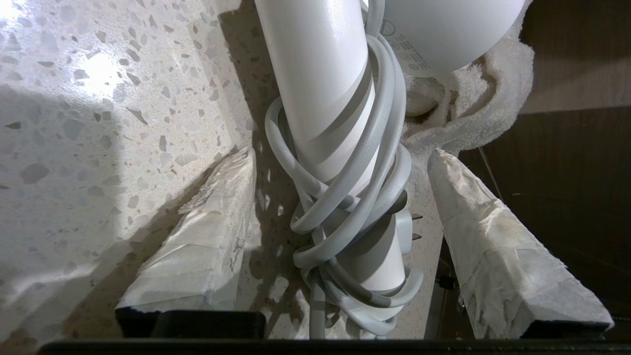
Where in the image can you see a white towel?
[473,98]

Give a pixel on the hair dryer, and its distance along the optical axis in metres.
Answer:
(335, 98), 0.112 metres

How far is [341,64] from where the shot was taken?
109mm

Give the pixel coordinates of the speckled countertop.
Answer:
(98, 123)

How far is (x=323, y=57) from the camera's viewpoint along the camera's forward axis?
10.7 cm

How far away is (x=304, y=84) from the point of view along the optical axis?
4.42 inches
